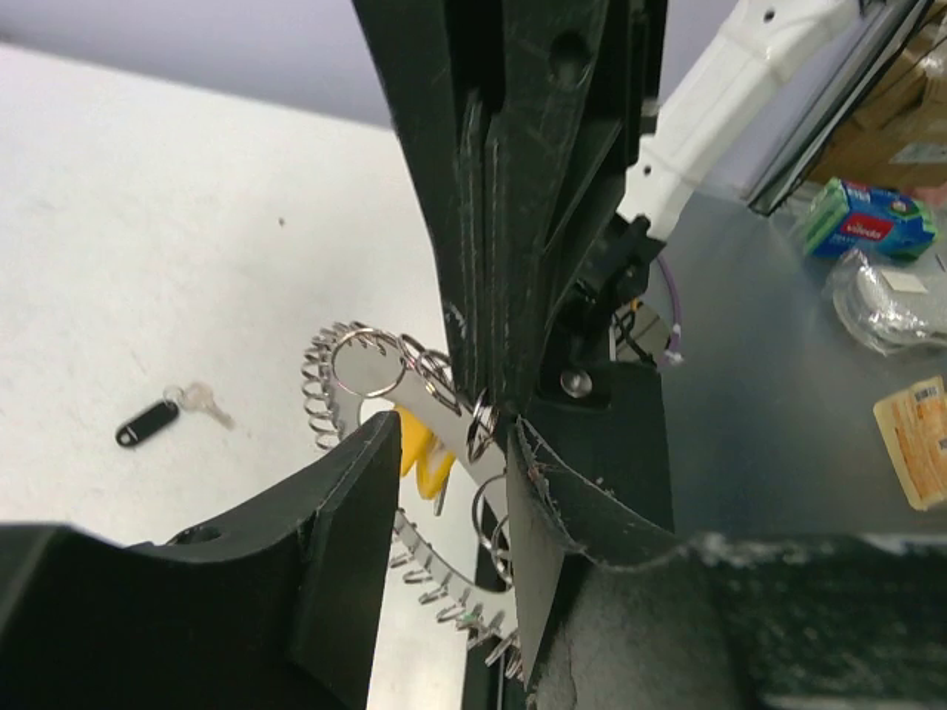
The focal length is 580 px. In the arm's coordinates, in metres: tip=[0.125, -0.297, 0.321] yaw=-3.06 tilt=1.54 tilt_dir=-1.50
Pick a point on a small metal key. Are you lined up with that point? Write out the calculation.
Small metal key: at (199, 395)
Where the gripper would land if it went straight down: (390, 658)
Gap right in the image ≈ -0.175 m
Gap up in the image ≈ 0.185 m
Image right, in the arm's axes = (cos(yaw), sin(yaw)) = (cos(-3.06), sin(-3.06)) = (-0.997, -0.082)
Image up, in the arm's axes = (-sin(yaw), cos(yaw)) = (0.082, -0.997)
Move = gap right × image right + gap up × image up = -0.175 × (-0.997, -0.082) + 0.185 × (0.082, -0.997) = (0.190, -0.170) m
Target = tip + move = (0.125, -0.297) + (0.190, -0.170) = (0.315, -0.467) m
Length of the move = √(0.190² + (-0.170)²) = 0.255 m
Lined up (within 0.02 m)? 0.255 ≥ 0.02, so no
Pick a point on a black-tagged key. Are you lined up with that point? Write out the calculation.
Black-tagged key: at (159, 414)
Where the gripper would land if it went straight down: (390, 658)
Gap right in the image ≈ -0.197 m
Gap up in the image ≈ 0.162 m
Image right, in the arm's axes = (cos(yaw), sin(yaw)) = (cos(-3.06), sin(-3.06)) = (-0.997, -0.082)
Image up, in the arm's axes = (-sin(yaw), cos(yaw)) = (0.082, -0.997)
Move = gap right × image right + gap up × image up = -0.197 × (-0.997, -0.082) + 0.162 × (0.082, -0.997) = (0.210, -0.145) m
Target = tip + move = (0.125, -0.297) + (0.210, -0.145) = (0.335, -0.442) m
Length of the move = √(0.210² + (-0.145)²) = 0.255 m
Lined up (within 0.02 m)? 0.255 ≥ 0.02, so no
